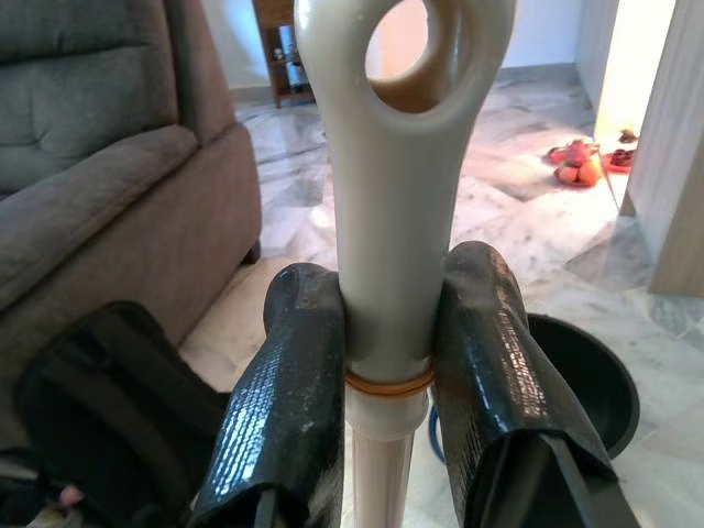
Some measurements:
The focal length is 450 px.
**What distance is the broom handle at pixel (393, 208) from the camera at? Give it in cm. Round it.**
7 cm

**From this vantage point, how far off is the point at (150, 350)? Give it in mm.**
849 mm

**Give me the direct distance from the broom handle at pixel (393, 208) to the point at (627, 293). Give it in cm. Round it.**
128 cm

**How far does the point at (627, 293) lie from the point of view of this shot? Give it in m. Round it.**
1.14 m

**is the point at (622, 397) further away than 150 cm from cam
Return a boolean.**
false

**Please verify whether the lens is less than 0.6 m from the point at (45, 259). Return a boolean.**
false

